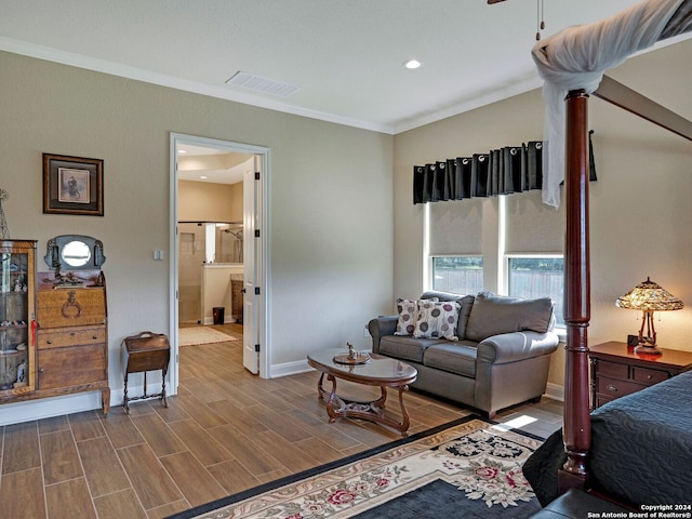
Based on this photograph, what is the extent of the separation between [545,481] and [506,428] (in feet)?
5.05

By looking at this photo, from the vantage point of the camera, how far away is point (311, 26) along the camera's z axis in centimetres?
315

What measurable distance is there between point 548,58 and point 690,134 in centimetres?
166

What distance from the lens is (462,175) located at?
4.74m

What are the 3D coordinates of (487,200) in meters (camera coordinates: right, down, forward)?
(1.51, -0.63, 4.61)

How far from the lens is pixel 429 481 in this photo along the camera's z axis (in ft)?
8.28

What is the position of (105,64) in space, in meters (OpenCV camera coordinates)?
(-2.09, -1.70, 3.75)

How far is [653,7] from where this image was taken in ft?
4.59

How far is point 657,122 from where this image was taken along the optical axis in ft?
7.41

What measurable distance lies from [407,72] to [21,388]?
4.07m

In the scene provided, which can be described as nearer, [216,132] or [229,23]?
[229,23]

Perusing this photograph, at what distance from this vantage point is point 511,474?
8.53ft

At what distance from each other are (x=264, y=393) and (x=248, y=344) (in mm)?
916

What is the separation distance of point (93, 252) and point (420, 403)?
3.16 meters

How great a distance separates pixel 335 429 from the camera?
3.30 meters

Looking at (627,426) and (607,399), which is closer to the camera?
(627,426)

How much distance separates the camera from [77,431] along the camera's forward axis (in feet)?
10.7

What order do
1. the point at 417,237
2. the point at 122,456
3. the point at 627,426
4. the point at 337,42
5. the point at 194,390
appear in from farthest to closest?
the point at 417,237, the point at 194,390, the point at 337,42, the point at 122,456, the point at 627,426

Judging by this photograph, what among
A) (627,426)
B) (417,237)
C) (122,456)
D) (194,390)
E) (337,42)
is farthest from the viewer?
(417,237)

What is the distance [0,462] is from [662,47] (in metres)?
5.55

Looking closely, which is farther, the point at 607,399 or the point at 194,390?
the point at 194,390

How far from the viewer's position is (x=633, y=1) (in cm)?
286

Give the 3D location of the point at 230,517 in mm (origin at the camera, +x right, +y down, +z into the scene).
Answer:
(-585, 1310, 2189)
